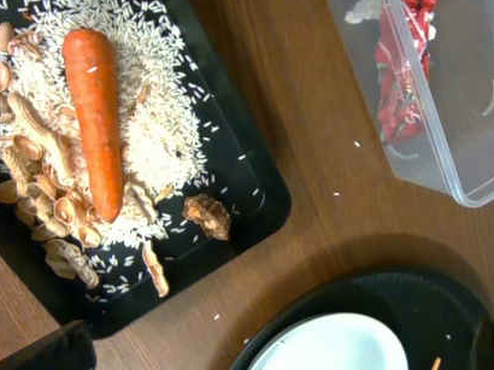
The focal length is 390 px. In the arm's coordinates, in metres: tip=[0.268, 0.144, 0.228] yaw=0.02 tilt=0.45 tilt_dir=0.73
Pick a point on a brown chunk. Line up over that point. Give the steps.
Brown chunk: pixel (206, 212)
Going straight down, the gripper lands at: (184, 197)
Offset right in the picture ≈ 0.016 m
Offset up in the picture ≈ -0.010 m
Picture right, in the arm's axes = (cos(yaw), sin(yaw)) = (cos(0.02), sin(0.02)) = (1.000, 0.020)
Picture up, in the arm's axes = (-sin(yaw), cos(yaw)) = (-0.020, 1.000)
Move = offset right · picture right + offset up · picture up = 0.016 · (1.000, 0.020) + (-0.010) · (-0.020, 1.000) = (0.016, -0.010) m
Target = tip + move = (0.268, 0.144) + (0.016, -0.010) = (0.284, 0.134) m
Distance to move = √(0.016² + (-0.010)²) = 0.019 m
Lined up to begin with (within 0.02 m)? 0.019 < 0.02, so yes
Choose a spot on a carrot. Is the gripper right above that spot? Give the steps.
Carrot: pixel (88, 50)
Going straight down, the gripper lands at: (184, 197)
Offset right in the picture ≈ -0.059 m
Offset up in the picture ≈ 0.103 m
Picture right, in the arm's axes = (cos(yaw), sin(yaw)) = (cos(0.02), sin(0.02)) = (1.000, 0.020)
Picture up, in the arm's axes = (-sin(yaw), cos(yaw)) = (-0.020, 1.000)
Move = offset right · picture right + offset up · picture up = -0.059 · (1.000, 0.020) + 0.103 · (-0.020, 1.000) = (-0.061, 0.102) m
Target = tip + move = (0.268, 0.144) + (-0.061, 0.102) = (0.207, 0.246) m
Distance to move = √((-0.061)² + 0.102²) = 0.119 m
Lined up (within 0.02 m)? 0.119 ≥ 0.02, so no
